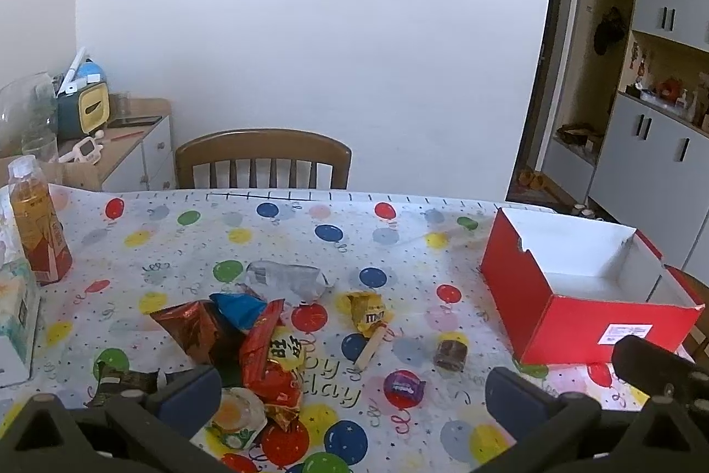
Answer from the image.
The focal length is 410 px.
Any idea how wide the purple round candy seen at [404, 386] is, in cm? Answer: The real width of the purple round candy seen at [404, 386] is roughly 4.5 cm.
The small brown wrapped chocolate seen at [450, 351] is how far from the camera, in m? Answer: The small brown wrapped chocolate seen at [450, 351] appears at a camera distance of 0.436 m.
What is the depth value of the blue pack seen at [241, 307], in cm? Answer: In camera coordinates, the blue pack seen at [241, 307] has a depth of 42.0 cm.
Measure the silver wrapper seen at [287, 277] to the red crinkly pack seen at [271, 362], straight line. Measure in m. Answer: The distance separating the silver wrapper seen at [287, 277] and the red crinkly pack seen at [271, 362] is roughly 0.173 m.
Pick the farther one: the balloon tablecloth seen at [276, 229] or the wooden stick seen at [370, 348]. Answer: Comparing the balloon tablecloth seen at [276, 229] with the wooden stick seen at [370, 348], the object at greater depth is the balloon tablecloth.
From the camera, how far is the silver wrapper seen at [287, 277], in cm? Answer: The distance from the camera to the silver wrapper seen at [287, 277] is 50.8 cm.
